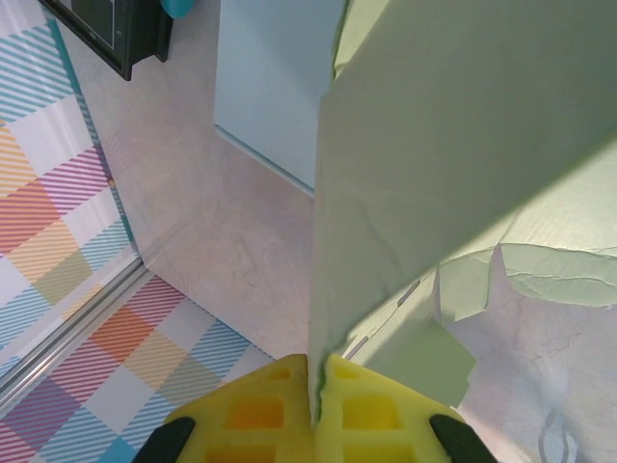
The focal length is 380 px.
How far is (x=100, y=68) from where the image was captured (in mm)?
395

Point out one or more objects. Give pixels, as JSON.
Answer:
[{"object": "box", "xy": [463, 145]}]

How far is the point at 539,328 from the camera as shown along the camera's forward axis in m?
0.30

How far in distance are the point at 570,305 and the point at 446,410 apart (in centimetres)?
26.3

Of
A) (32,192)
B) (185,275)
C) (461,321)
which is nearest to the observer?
(461,321)

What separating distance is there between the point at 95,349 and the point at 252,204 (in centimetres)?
53.6

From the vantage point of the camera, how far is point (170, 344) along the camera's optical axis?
755 mm

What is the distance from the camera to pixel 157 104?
1.248ft

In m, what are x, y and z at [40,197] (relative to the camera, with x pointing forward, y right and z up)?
(0.522, -0.366, 0.049)

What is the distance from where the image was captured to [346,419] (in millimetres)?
72

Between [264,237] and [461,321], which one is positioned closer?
[461,321]

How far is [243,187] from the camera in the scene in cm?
39.4

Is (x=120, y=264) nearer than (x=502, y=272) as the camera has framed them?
No

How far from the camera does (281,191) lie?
36.4cm

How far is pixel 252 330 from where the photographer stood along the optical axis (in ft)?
2.22

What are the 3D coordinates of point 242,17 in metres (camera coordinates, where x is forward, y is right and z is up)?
(0.210, -0.034, 0.120)

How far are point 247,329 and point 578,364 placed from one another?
50.7 centimetres

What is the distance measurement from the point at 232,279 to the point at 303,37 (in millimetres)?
426
